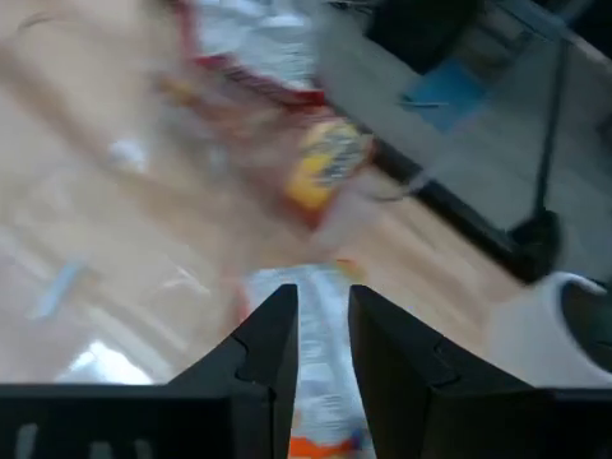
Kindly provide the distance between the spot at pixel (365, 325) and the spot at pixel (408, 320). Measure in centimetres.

roughly 1.4 centimetres

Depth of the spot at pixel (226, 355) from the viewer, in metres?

Somewhere near 0.067 metres.

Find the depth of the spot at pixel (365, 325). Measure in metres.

It's about 0.093 metres away.

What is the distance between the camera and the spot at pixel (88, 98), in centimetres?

Roughly 34.6 centimetres.

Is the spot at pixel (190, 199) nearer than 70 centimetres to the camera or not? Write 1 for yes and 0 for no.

1

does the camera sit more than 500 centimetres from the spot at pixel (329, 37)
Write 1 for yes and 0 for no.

0

